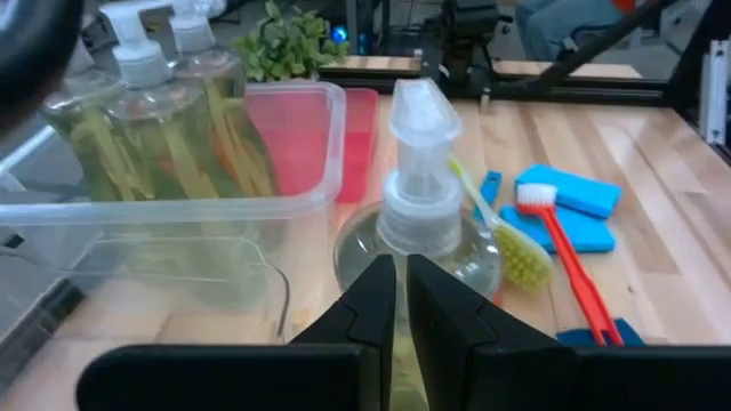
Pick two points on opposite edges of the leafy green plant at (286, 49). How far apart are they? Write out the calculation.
Physical size ~ 10.2 cm
Opposite edges: (258, 24), (315, 74)
Apparent size = sqrt((315 - 258)**2 + (74 - 24)**2) = 76 px
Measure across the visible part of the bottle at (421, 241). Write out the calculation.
Physical size ~ 5.2 cm
Opposite edges: (335, 267), (477, 226)
Apparent size = sqrt((477 - 335)**2 + (267 - 226)**2) = 148 px
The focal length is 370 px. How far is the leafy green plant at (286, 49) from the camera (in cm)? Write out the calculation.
Depth = focal length * physical size / apparent size = 370 * 10.2 / 76 = 49.7 cm
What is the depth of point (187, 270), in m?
0.275
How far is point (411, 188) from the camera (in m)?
0.108
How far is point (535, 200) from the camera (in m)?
0.364
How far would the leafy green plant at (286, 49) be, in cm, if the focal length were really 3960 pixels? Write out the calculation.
Depth = focal length * physical size / apparent size = 3960 * 10.2 / 76 = 531.5 cm
